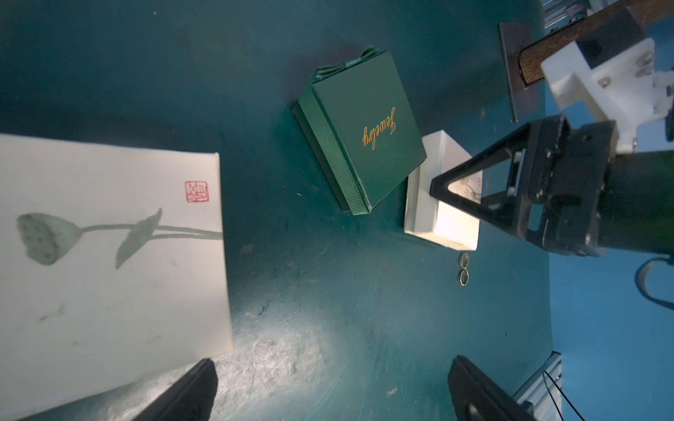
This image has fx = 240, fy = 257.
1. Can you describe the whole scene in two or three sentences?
A dark green-blue tabletop holds a green box with gold lettering, a white box partly beneath a black robotic gripper, and a pale sheet with a plant painting and a red seal. Two dark gripper fingers poke in at the bottom edge. A glossy patch of light reflects off the lower part of the table.
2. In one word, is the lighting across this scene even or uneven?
Uneven
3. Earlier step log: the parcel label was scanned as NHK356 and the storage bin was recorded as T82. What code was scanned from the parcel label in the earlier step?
The parcel label was scanned as NHK356.
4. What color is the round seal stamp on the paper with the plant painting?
The seal is square, and it's red.
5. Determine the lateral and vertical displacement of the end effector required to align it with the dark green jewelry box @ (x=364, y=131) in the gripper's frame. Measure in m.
0.022 m right, 0.068 m up.
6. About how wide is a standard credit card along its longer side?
About 8.6 centimeters
